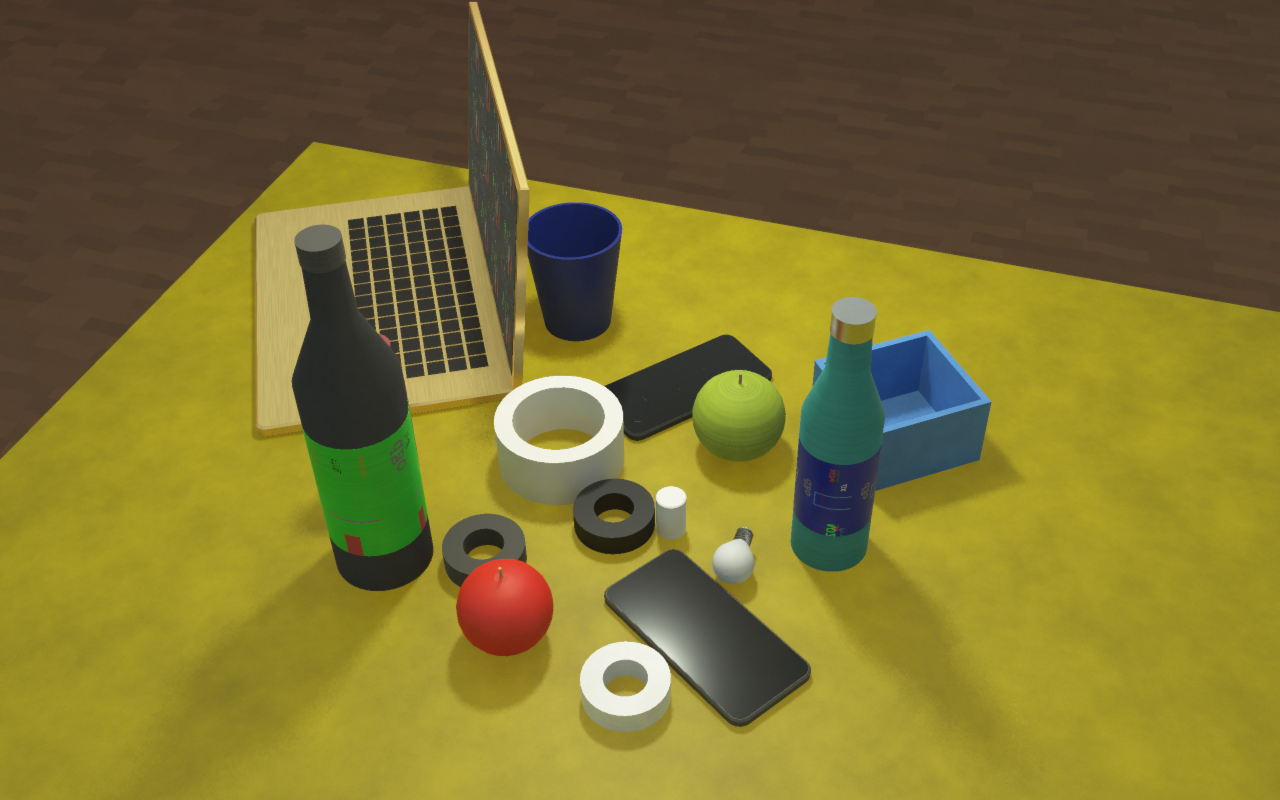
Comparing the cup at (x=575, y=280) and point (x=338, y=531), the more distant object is the cup at (x=575, y=280).
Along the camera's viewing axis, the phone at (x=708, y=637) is 99.6 cm out.
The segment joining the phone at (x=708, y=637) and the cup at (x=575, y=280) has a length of 36.6 cm.
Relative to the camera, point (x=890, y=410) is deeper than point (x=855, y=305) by 25.9 cm.
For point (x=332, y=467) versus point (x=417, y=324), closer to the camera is point (x=332, y=467).
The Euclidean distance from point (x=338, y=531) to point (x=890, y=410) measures 48.1 cm.
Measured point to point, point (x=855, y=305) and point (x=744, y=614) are 24.9 cm apart.
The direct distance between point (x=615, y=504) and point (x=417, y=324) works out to 29.6 cm.
